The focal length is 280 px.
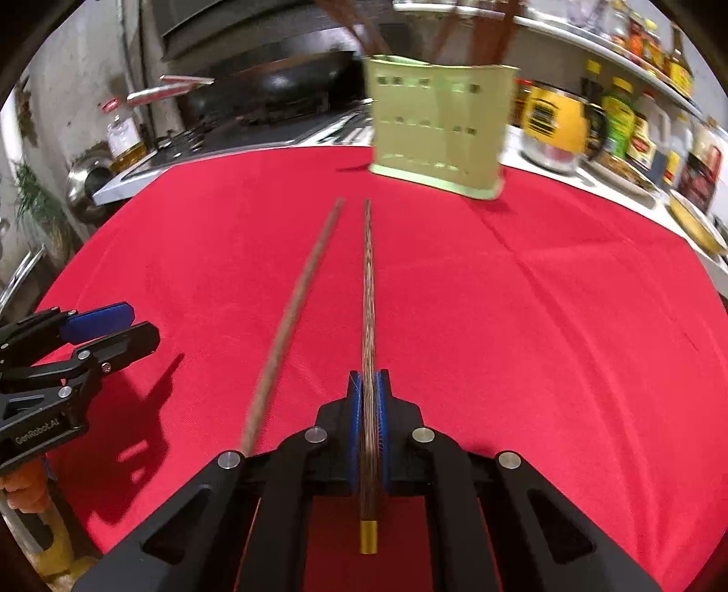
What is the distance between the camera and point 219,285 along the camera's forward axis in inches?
7.35

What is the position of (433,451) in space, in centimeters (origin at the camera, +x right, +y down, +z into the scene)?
(1.8, 3.8, 6.8)

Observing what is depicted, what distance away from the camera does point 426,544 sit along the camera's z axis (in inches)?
3.30

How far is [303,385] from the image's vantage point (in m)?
0.14

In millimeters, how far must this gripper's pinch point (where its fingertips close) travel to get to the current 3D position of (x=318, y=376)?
28

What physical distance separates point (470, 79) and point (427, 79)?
38 millimetres

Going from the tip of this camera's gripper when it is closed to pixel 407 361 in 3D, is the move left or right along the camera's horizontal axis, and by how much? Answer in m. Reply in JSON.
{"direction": "right", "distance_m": 0.020}

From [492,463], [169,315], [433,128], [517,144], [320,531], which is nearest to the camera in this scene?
[492,463]

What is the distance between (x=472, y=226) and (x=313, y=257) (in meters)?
0.13

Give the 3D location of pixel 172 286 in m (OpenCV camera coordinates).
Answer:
(-0.161, -0.020, 0.192)

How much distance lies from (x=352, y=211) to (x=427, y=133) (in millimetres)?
105

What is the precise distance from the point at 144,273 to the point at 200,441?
194 mm

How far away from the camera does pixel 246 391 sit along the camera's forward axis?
0.13m

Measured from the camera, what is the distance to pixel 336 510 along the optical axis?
0.10 meters

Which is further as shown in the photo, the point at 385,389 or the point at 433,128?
the point at 433,128

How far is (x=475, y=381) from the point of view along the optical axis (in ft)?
0.43

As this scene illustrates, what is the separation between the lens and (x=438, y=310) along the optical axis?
0.525 ft

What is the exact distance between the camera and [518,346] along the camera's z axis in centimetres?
14.0

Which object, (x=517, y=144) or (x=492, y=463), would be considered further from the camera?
(x=517, y=144)

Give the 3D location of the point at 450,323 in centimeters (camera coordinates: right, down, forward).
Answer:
(4.7, 0.7, 15.4)

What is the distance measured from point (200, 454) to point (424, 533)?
112 millimetres

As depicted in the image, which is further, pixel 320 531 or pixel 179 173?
pixel 179 173

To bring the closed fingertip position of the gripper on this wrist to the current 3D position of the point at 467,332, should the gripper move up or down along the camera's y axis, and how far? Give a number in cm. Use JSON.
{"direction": "up", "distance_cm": 2.4}

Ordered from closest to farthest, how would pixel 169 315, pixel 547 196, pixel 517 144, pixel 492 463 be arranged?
pixel 492 463
pixel 169 315
pixel 547 196
pixel 517 144

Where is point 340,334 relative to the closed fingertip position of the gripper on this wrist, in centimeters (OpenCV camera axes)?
(-1.6, -2.4, 2.5)

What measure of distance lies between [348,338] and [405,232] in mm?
102

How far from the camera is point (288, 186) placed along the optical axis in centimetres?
27.9
